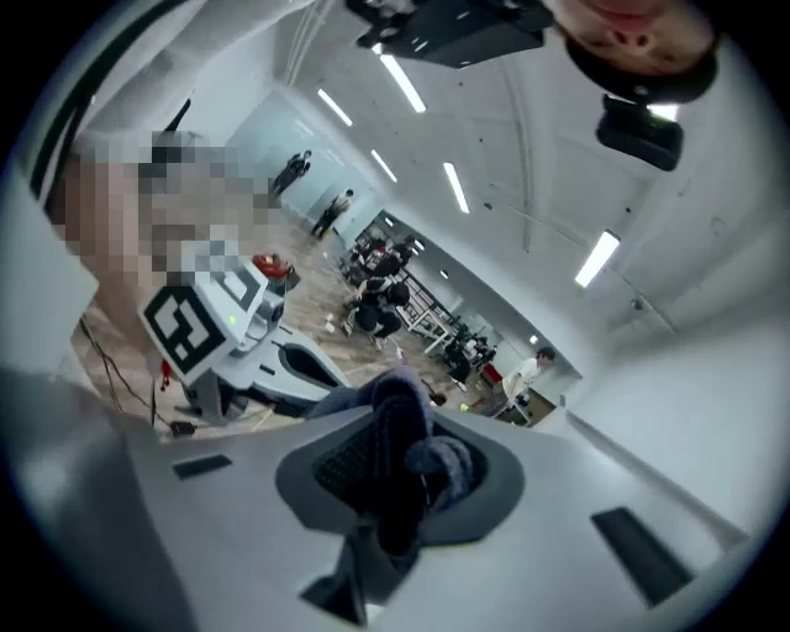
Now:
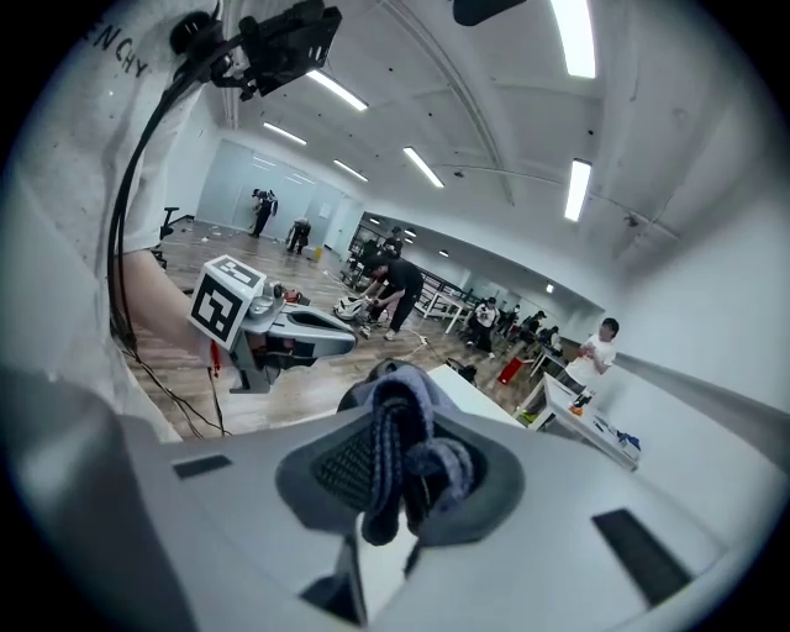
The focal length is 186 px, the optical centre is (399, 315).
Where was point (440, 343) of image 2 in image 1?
[416, 361]
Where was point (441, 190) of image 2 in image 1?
[464, 214]
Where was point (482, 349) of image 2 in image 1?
[454, 379]
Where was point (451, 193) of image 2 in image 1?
[473, 220]
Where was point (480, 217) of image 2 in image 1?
[492, 253]
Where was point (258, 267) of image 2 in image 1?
[260, 226]
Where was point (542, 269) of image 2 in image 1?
[534, 319]
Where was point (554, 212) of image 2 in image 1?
[566, 272]
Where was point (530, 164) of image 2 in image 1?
[558, 219]
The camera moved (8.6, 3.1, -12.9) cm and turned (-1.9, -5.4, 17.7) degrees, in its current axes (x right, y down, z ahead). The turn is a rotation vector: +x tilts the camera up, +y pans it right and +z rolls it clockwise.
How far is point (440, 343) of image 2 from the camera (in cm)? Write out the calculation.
In image 1: (416, 361)
Lens distortion: small
Corrected for the turn = (416, 361) rotated by (1.9, 5.4, -17.7) degrees = (446, 345)
Disparity in x = 446 − 440 = 6 px, too small to triangulate
Depth ≈ 335.8 cm
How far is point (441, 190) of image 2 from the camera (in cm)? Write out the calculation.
In image 1: (464, 214)
Lens distortion: too large to triangulate
Depth ≈ 472.6 cm
